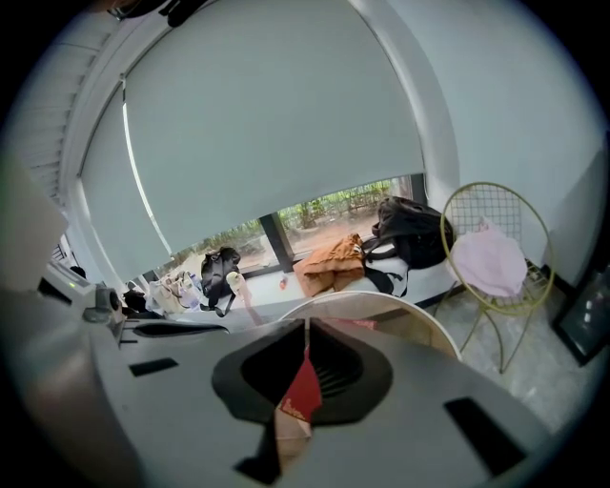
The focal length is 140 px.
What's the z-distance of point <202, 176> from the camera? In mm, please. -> Roughly 622 millimetres.
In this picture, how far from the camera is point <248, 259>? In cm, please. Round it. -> Roughly 105 centimetres.
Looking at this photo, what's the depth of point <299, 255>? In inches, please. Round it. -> Roughly 38 inches.
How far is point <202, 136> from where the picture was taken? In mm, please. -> Roughly 535 millimetres.
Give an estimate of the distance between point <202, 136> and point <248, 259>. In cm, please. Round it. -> Roughly 85 centimetres.
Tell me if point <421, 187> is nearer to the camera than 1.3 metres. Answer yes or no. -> Yes.
